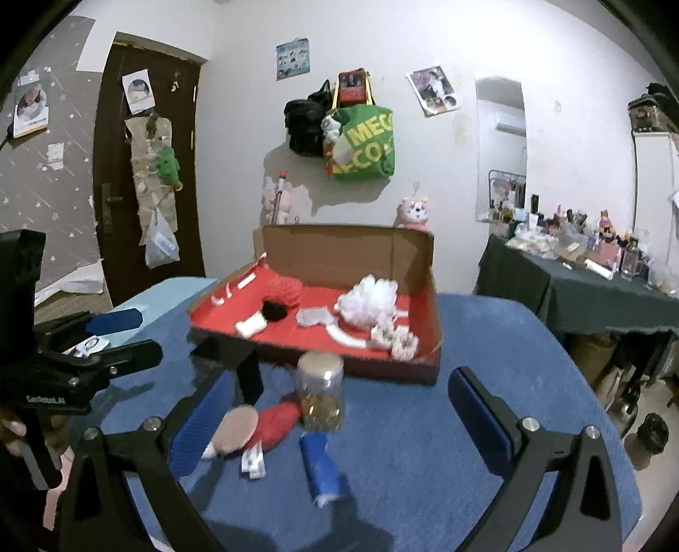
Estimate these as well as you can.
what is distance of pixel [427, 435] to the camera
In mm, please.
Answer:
223 mm
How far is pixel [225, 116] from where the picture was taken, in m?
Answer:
1.245 m
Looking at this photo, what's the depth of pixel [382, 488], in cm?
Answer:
17.3 cm
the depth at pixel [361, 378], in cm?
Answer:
30.7 cm
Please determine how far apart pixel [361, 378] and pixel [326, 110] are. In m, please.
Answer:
1.223 m
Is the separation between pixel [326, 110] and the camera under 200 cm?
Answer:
Yes
